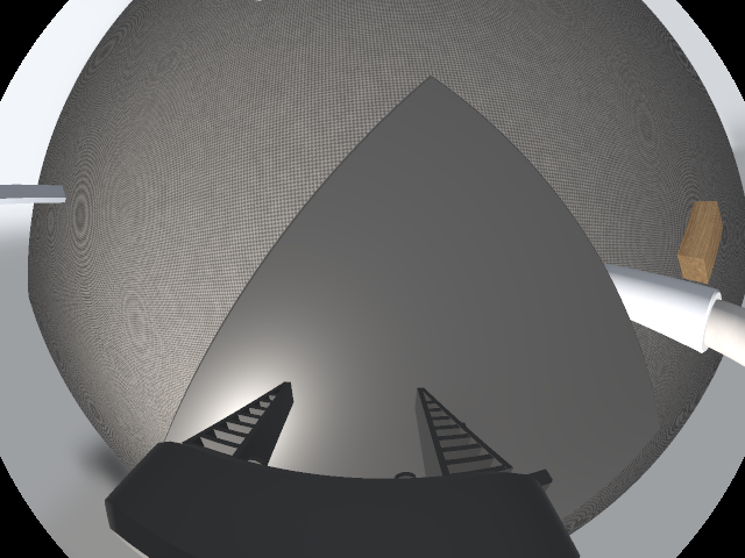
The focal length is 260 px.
Question: Based on this wrist cam shot, is pixel (259, 322) left of where the TCP is now?
Answer: Yes.

Question: Figure out the distance from the fingertips to pixel (566, 235). No need to be exact. Write numbers in words.
Answer: Sixteen centimetres.

Question: Exercise: find the lateral displacement from the fingertips to pixel (508, 256). No need to be exact. Write numbers in words.
Answer: Nine centimetres right.

Question: Determine the axial distance between the fingertips and pixel (508, 256). No need to be exact. Write numbers in words.
Answer: Five centimetres.

Question: Measured only along the gripper's pointing direction, how far away from the fingertips is pixel (259, 322)? No need to be exact. Write numbers in words.
Answer: Five centimetres.

Question: how far is pixel (508, 256) off the gripper line vertically in the hand cam
No need to be exact. Write numbers in words.
Answer: Six centimetres up.

